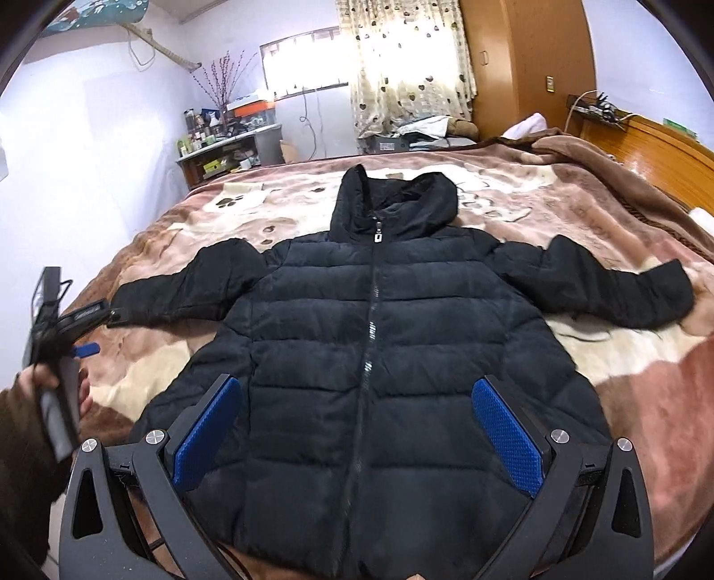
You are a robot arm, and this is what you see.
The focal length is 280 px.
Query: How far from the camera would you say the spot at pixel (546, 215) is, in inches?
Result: Seen from the camera, the spot at pixel (546, 215) lies at a depth of 22.1 inches.
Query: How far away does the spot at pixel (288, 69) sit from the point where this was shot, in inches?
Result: The z-distance from the camera to the spot at pixel (288, 69) is 59.9 inches.
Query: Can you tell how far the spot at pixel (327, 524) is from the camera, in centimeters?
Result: The spot at pixel (327, 524) has a depth from the camera of 16.6 centimeters.
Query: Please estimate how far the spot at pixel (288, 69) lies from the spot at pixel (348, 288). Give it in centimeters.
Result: The 3D distance between the spot at pixel (288, 69) and the spot at pixel (348, 288) comes to 214.0 centimeters.
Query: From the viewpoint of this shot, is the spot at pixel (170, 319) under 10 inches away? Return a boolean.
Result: False
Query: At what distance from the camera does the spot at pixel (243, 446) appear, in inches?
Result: The z-distance from the camera to the spot at pixel (243, 446) is 9.5 inches.
